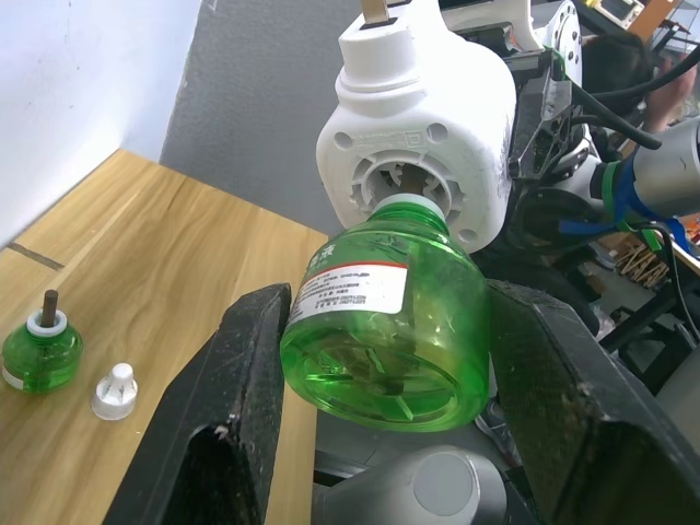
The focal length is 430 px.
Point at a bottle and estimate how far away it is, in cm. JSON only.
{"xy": [385, 347], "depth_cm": 7.6}
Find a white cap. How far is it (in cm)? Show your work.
Location: (115, 393)
Edge pixels: (97, 385), (134, 398)
Size in pixels = √((134 − 97)² + (398 − 385)²) = 39 px
Actual size ≈ 2.5 cm
Distance = focal length × actual size / size in pixels = 430 × 2.5 / 39 = 27.6 cm
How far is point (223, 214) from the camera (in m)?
0.534
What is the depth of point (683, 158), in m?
0.253
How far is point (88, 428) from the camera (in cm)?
29.0
